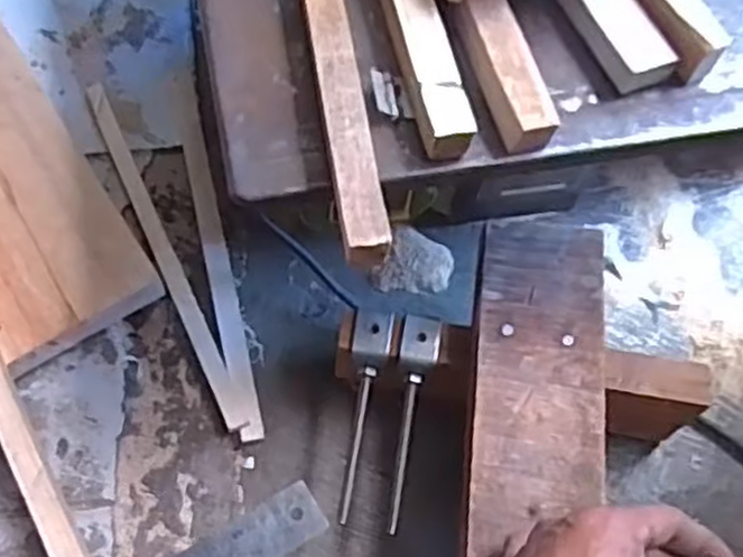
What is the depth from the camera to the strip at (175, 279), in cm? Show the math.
Edge pixels: (98, 84), (243, 443)
True span parallel to the image plane: about 31.2 cm
Span in the image = sqrt((243 - 98)^2 + (443 - 84)^2) = 387 px
Focal length: about 810 px
Depth = focal length * true span / span in the image = 810 * 31.2 / 387 = 65.3 cm
